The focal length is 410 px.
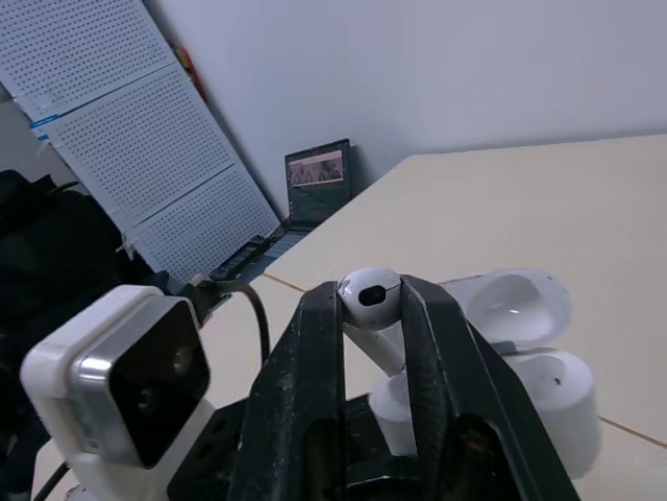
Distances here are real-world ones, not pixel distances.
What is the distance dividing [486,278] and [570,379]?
3.2cm

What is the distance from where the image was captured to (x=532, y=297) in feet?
0.355

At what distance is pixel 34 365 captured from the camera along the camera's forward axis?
0.367ft

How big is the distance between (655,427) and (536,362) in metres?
0.225

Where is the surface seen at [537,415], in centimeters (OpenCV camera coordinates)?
(3.1, 2.5, 6.1)

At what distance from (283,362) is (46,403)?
89 millimetres

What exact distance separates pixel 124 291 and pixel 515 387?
0.125m

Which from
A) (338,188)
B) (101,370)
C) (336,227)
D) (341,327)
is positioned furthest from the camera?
(338,188)

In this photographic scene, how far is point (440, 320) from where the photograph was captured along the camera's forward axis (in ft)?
0.249

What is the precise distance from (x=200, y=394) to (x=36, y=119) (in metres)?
1.312

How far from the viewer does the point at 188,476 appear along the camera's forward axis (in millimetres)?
136

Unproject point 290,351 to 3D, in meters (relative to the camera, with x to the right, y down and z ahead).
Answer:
(-0.008, 0.018, 0.072)

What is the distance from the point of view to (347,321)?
0.099m

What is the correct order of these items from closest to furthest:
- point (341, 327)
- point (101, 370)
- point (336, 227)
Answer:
point (341, 327)
point (101, 370)
point (336, 227)

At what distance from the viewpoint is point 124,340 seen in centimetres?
11.8

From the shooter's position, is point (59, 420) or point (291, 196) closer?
point (59, 420)

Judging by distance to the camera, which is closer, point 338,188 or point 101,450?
point 101,450

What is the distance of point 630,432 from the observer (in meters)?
0.249

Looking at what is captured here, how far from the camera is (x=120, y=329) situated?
4.80 inches

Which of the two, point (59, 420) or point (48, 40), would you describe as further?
point (48, 40)

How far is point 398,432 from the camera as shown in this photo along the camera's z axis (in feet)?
0.355

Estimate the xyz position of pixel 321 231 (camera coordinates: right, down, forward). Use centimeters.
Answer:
(-2.4, -3.5, 75.0)
